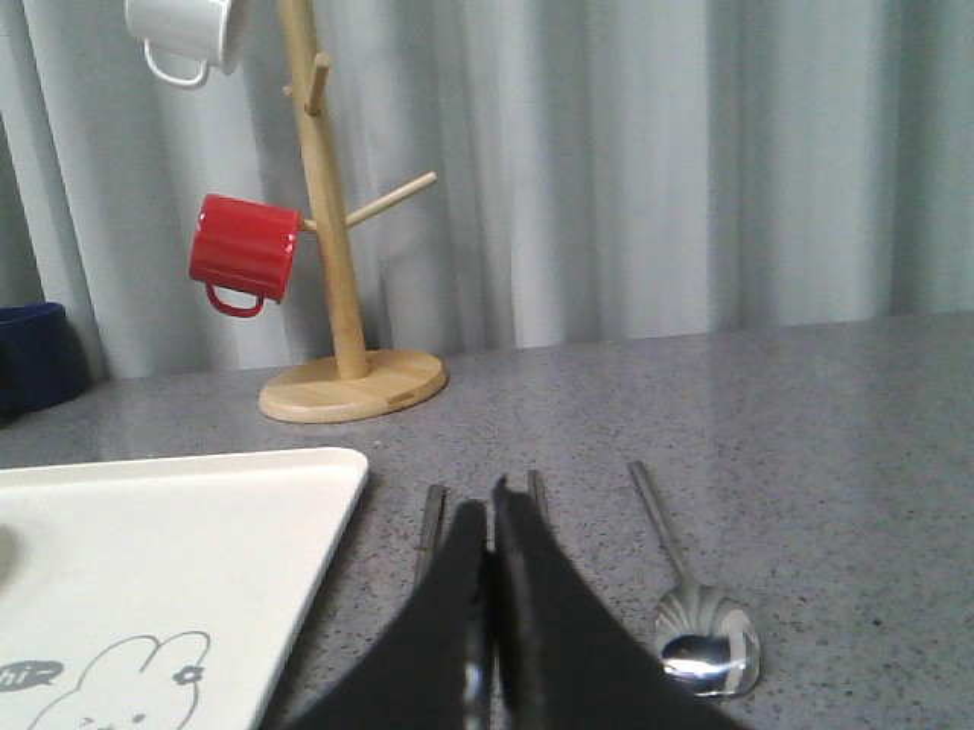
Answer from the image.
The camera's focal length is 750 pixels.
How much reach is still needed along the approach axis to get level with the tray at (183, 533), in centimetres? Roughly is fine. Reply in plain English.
Close to 24 centimeters.

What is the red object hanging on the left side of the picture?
A red mug

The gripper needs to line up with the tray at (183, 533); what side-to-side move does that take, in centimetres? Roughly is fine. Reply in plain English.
16 centimeters to the left.

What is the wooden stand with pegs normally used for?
It is used for hanging mugs.

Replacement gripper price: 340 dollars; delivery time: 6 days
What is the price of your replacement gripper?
The replacement gripper costs 340 dollars.

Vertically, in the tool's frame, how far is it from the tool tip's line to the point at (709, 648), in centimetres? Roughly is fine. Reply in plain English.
A correction of 13 centimeters down.

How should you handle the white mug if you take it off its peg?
Grip it gently and don't drop it

